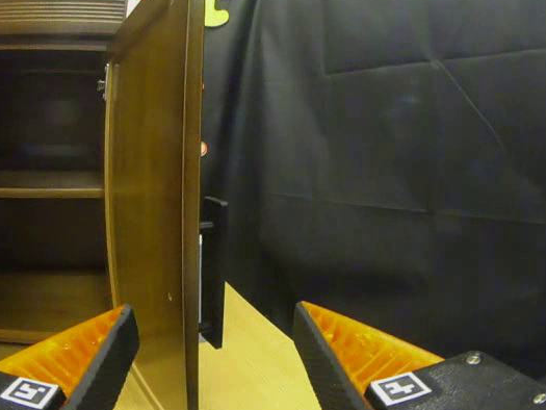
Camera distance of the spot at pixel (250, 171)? approx. 1.072 m
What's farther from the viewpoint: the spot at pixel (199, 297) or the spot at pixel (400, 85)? the spot at pixel (400, 85)
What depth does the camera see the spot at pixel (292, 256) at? approx. 0.892 m
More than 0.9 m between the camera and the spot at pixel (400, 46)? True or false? false
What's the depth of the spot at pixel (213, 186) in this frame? approx. 1.155 m
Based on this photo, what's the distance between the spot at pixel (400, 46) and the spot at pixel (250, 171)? approx. 0.631 m
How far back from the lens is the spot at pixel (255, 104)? approx. 1.048 m
